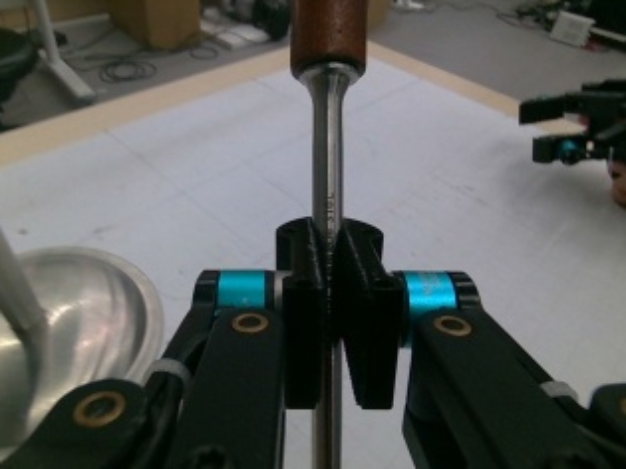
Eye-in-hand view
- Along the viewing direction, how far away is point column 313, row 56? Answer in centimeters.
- 9.9cm.
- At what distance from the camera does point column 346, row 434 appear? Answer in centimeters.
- 23.6cm.
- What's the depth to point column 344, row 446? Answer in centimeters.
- 23.2cm.
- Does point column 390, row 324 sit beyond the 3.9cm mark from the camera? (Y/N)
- Y.
